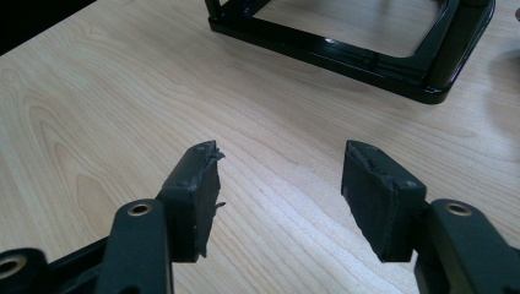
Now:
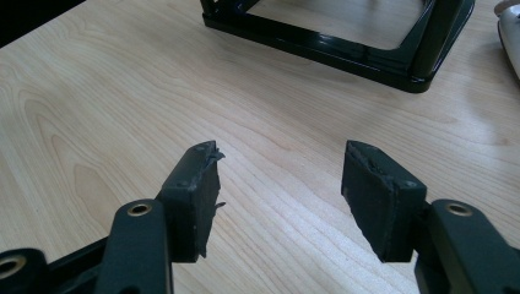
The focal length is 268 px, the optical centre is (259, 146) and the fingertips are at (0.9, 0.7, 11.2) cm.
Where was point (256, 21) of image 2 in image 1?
[263, 25]
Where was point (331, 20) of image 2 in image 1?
[341, 24]
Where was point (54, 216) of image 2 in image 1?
[56, 228]
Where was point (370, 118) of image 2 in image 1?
[383, 130]
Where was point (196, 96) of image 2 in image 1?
[201, 104]
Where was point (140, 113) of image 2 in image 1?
[144, 121]
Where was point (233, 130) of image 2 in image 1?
[239, 141]
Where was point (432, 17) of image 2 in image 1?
[452, 26]
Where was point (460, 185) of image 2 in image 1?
[480, 206]
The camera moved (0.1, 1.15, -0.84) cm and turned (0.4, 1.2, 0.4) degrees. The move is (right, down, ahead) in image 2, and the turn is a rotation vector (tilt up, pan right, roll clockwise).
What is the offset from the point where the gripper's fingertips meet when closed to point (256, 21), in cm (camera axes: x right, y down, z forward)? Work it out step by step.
In image 1: (263, 25)
Lens distortion: small
Without the rotation = (263, 25) rotated by (-0.4, -1.2, -0.4) degrees = (257, 27)
Parallax in y = 27 − 21 = 6 px, too small to triangulate
Depth ≈ 30.3 cm
Right of the camera ≈ -0.3 cm
Down from the camera ≈ -14.3 cm
Offset = (right, down, depth) − fingertips = (-0.3, -14.3, 30.3) − (0.9, 0.7, 11.2) = (-1.2, -15.0, 19.1) cm
Would the fingertips close on that exact spot? no
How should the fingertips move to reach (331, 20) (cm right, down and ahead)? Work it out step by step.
In image 1: (341, 24)
Lens distortion: small
Without the rotation = (341, 24) rotated by (-0.4, -1.2, -0.4) degrees = (334, 26)
Parallax in y = 26 − 20 = 6 px, too small to triangulate
Depth ≈ 29.9 cm
Right of the camera ≈ 8.1 cm
Down from the camera ≈ -14.3 cm
Offset = (right, down, depth) − fingertips = (8.1, -14.3, 29.9) − (0.9, 0.7, 11.2) = (7.2, -15.0, 18.7) cm
Would the fingertips close on that exact spot? no
